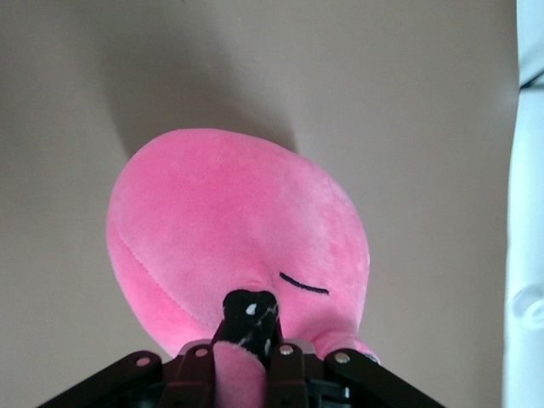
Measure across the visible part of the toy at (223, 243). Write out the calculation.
True size ≈ 15.2 cm
Endpoints: (108, 243), (366, 243)
Apparent size = 366 − 108 = 258 px
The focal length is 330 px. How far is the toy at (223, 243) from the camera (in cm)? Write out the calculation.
Distance from the camera = focal length × true size ÷ apparent size = 330 × 15.2 ÷ 258 = 19.4 cm
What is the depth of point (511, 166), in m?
0.418
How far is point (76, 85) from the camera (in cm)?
32.3
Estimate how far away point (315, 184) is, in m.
0.206
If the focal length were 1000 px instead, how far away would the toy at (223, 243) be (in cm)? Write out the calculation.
Distance from the camera = focal length × true size ÷ apparent size = 1000 × 15.2 ÷ 258 = 58.9 cm
